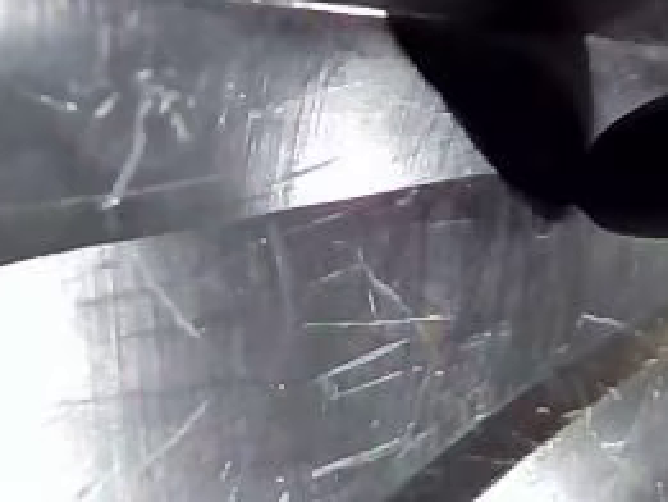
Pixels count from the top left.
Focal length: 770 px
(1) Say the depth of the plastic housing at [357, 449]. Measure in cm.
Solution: 10.9cm
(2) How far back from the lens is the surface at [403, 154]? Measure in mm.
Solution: 100mm
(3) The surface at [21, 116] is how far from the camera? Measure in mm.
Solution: 89mm
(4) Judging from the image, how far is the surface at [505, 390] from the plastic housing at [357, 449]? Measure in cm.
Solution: 2.3cm
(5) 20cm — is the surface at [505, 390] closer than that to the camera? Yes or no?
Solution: Yes
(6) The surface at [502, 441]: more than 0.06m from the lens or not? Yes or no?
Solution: Yes
